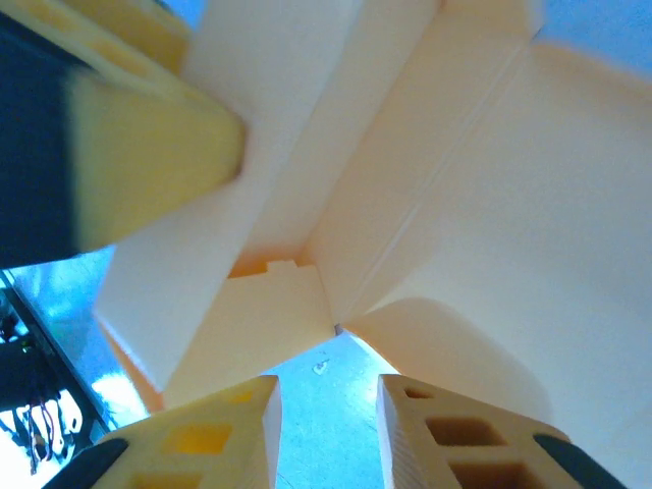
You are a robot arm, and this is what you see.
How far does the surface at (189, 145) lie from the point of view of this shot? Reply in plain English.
Looking through the camera, the surface at (189, 145) is about 7.9 cm away.
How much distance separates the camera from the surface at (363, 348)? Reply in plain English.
The surface at (363, 348) lies at roughly 18.6 cm from the camera.
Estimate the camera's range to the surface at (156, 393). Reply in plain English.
The camera's distance to the surface at (156, 393) comes out to 11.3 cm.
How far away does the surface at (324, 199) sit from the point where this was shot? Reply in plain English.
In camera coordinates, the surface at (324, 199) has a depth of 19.1 cm.
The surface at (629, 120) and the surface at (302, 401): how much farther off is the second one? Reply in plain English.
Along the optical axis, the surface at (302, 401) is offset behind the surface at (629, 120) by 7.8 cm.
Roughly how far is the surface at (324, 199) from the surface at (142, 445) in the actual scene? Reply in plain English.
The vector from the surface at (324, 199) to the surface at (142, 445) has a length of 14.3 cm.
